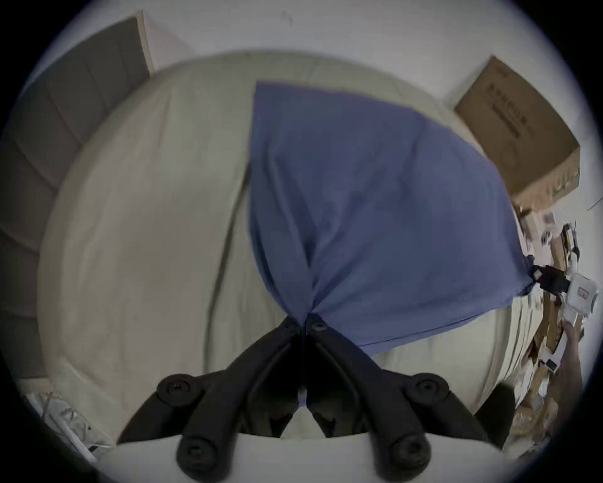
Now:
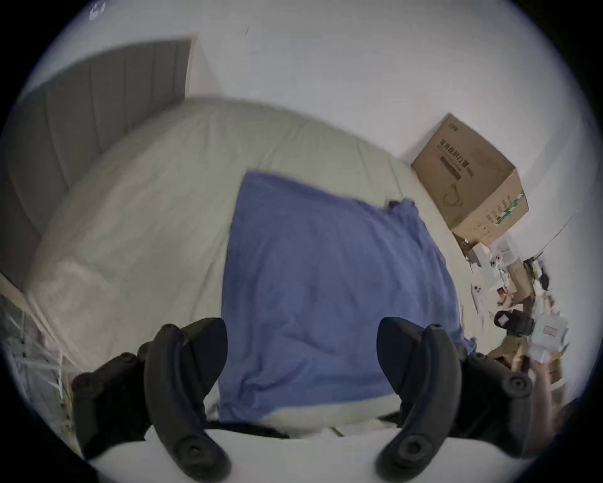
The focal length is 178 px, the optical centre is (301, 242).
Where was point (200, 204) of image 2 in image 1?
[144, 242]
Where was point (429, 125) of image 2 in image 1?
[474, 64]
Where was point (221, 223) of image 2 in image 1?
[186, 283]
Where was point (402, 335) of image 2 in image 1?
on the gripper
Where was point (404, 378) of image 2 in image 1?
on the gripper
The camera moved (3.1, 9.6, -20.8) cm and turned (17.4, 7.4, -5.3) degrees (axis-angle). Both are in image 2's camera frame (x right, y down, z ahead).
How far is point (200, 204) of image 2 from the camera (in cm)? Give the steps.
In image 1: (144, 242)
Lens distortion: too large to triangulate
Depth by eye ≈ 31.4 cm
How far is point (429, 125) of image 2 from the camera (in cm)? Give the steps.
In image 1: (474, 64)
Lens distortion: too large to triangulate
Depth by eye ≈ 78.8 cm
